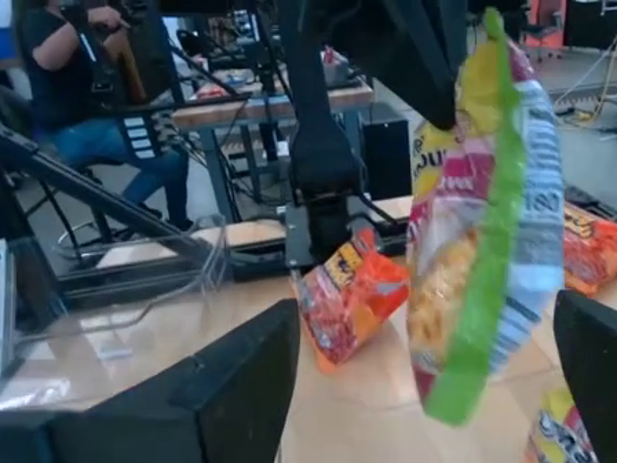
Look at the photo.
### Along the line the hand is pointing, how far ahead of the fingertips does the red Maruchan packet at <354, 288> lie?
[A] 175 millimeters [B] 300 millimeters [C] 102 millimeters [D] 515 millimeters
B

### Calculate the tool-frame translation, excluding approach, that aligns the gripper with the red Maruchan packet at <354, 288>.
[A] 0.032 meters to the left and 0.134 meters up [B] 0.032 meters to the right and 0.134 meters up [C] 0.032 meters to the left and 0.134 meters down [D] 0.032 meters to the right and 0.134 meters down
C

